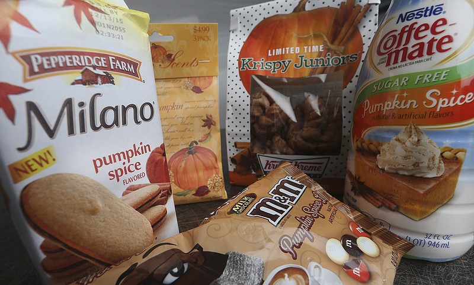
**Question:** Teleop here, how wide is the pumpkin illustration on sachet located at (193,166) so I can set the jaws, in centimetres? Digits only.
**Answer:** 5.2

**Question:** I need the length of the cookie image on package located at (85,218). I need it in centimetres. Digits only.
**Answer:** 8.3

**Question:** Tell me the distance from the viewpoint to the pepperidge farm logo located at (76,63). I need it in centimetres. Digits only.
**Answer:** 16.9

